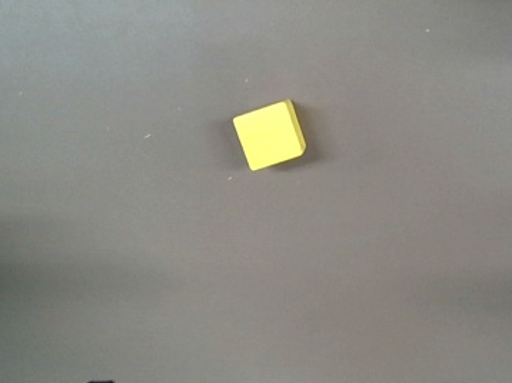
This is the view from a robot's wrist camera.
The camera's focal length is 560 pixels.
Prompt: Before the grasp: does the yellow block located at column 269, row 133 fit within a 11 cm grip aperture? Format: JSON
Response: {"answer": true}

